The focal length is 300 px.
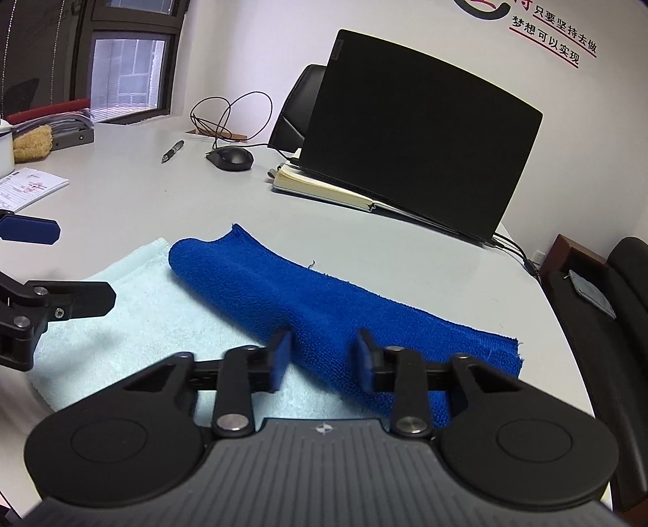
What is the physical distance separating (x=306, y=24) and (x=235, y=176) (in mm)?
1506

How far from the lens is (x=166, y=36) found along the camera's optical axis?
117.9 centimetres

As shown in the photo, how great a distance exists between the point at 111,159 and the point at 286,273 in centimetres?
46.5

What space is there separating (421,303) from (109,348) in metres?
0.254

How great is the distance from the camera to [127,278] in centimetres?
19.2

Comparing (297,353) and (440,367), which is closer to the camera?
(440,367)

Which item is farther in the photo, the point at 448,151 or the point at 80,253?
the point at 448,151

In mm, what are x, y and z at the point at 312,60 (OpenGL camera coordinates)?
(-48, 1148, -1440)

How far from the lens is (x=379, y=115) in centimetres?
36.6

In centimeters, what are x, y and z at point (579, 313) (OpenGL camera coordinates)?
(136.3, -26.1, -114.9)

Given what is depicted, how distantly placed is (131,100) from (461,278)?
69.14 inches

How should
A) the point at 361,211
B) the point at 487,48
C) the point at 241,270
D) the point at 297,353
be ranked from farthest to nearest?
the point at 487,48 → the point at 361,211 → the point at 241,270 → the point at 297,353

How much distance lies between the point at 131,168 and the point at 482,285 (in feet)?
1.779

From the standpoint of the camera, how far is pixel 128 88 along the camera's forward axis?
117.2 cm

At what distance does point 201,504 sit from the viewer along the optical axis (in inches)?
1.27

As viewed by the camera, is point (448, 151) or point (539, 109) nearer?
point (448, 151)

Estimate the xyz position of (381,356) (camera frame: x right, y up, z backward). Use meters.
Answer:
(0.022, -0.034, -0.106)

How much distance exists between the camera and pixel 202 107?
1.681 meters

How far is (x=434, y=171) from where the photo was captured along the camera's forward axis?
383 mm

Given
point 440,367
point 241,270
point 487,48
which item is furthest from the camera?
point 487,48

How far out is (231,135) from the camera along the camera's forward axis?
176.0cm

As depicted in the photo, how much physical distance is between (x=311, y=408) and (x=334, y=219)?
0.271 meters

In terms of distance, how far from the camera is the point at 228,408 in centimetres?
6.1
